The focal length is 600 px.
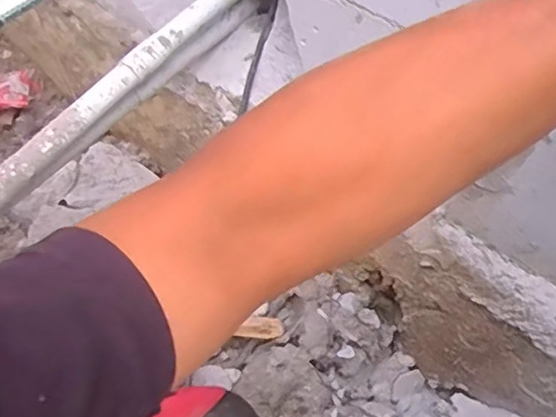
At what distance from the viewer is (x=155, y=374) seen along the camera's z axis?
0.225m

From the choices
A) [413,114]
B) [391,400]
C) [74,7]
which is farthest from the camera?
[74,7]

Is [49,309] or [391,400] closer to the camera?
[49,309]

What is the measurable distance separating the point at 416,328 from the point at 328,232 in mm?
554

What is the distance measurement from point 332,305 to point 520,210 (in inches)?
11.41

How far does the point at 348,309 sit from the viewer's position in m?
0.819

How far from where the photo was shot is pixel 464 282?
26.76 inches

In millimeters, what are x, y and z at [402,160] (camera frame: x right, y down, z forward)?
(50, -19, 250)

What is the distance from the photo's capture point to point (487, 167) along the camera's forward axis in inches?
10.55

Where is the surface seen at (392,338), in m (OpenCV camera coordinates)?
(0.154, 0.175, 0.829)

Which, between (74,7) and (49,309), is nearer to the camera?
(49,309)

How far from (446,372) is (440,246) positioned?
212mm

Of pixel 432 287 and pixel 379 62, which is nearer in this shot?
pixel 379 62

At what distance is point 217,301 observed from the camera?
255mm

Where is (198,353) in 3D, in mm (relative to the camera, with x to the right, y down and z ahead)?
(-34, 62, 256)

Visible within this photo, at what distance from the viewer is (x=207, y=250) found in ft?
0.810

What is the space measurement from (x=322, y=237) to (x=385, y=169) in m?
0.042

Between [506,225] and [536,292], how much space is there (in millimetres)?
76

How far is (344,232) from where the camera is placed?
0.886 feet

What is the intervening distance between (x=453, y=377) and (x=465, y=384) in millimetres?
17

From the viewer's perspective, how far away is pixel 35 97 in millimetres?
1092

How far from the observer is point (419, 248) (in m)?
0.702

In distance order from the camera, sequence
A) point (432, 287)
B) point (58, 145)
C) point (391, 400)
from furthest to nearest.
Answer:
1. point (391, 400)
2. point (432, 287)
3. point (58, 145)
